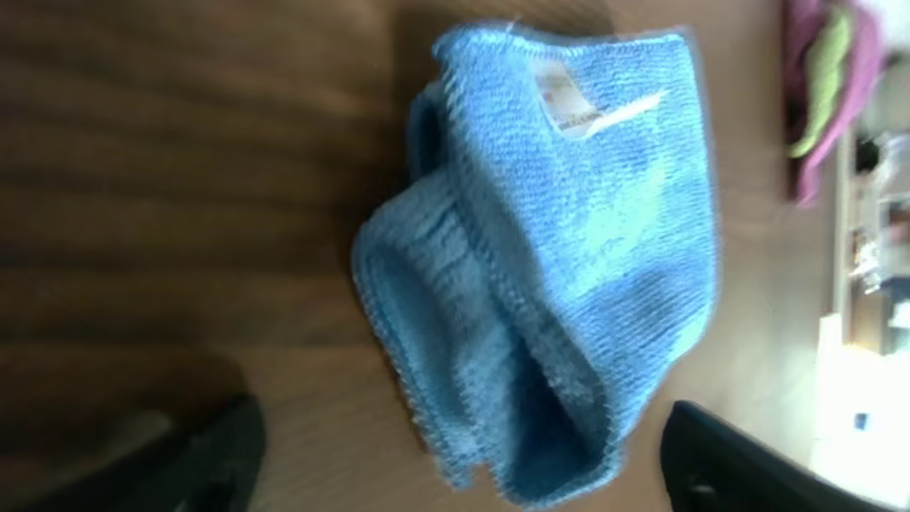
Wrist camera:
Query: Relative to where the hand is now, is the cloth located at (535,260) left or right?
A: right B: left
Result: A
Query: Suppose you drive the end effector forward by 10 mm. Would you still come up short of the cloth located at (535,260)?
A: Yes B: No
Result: A
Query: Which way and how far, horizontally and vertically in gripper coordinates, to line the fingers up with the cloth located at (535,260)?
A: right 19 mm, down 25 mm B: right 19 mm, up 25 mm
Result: B
